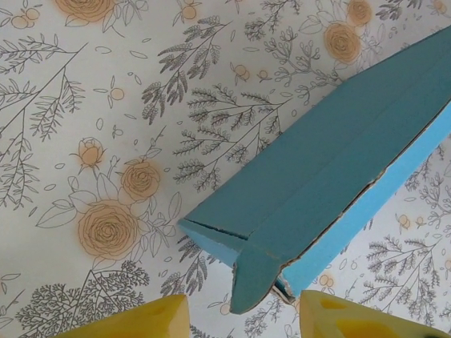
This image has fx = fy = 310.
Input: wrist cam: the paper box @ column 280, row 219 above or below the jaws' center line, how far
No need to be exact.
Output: up 5 millimeters
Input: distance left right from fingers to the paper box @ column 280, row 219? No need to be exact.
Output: right 16 millimeters
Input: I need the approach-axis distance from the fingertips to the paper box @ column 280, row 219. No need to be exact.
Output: approximately 42 millimeters
